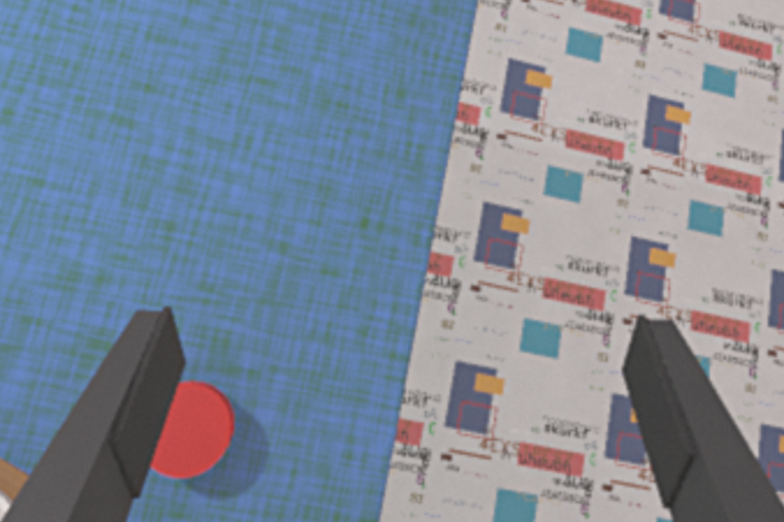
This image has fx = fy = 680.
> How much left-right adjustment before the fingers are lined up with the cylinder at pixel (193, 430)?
left: 0.100 m
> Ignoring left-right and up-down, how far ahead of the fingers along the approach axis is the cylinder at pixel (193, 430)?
about 0.102 m
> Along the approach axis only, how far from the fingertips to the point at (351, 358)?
about 0.149 m
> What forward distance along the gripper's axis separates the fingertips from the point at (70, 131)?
about 0.219 m
